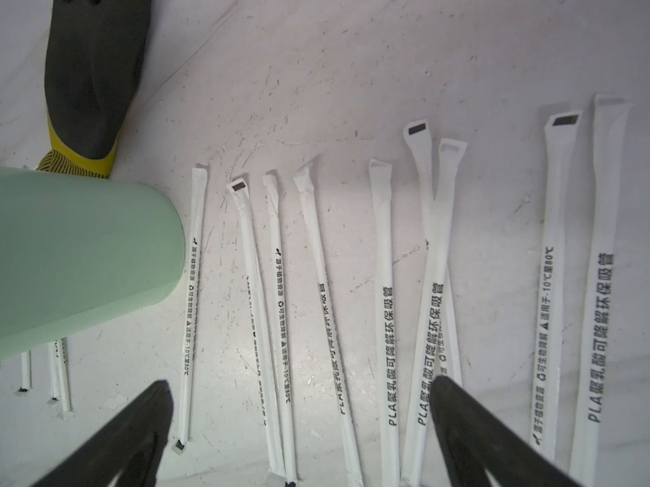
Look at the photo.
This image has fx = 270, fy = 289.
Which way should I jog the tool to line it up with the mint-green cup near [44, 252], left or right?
left
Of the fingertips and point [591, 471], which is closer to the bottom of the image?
point [591, 471]
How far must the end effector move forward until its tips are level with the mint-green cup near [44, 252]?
58 mm
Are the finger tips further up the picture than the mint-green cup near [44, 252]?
no
